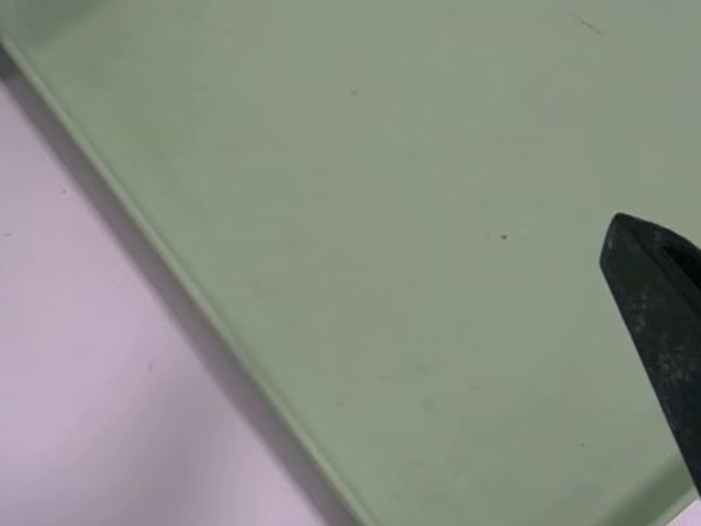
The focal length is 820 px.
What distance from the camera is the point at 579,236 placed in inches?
10.21

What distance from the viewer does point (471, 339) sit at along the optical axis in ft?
0.81

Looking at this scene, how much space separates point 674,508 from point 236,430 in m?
0.12

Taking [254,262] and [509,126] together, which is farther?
[509,126]

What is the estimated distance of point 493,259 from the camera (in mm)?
254

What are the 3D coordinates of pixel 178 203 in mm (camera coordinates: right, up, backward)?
(-53, 18, -247)

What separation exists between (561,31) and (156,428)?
0.592 ft

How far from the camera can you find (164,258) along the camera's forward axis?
23.7cm

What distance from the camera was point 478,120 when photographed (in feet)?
0.87

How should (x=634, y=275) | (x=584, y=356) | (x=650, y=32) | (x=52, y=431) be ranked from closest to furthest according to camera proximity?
(x=634, y=275), (x=52, y=431), (x=584, y=356), (x=650, y=32)

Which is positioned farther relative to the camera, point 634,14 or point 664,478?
point 634,14

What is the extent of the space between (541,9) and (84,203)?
0.529 ft

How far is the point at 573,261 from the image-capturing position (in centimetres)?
25.7

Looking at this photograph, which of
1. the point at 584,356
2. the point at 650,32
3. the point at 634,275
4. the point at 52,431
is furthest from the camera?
the point at 650,32

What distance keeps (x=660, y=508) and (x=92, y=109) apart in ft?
0.66

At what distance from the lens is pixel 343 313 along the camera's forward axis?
244 millimetres

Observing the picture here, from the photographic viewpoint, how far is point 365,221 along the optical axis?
9.95 inches

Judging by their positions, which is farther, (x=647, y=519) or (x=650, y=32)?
(x=650, y=32)

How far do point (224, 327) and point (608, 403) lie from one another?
112 millimetres

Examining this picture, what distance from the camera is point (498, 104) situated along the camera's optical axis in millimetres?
268

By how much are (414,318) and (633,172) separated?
0.275 ft

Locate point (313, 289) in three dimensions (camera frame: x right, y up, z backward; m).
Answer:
(-0.012, -0.008, -0.245)

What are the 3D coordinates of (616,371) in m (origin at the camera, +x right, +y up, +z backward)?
(0.076, -0.031, -0.249)
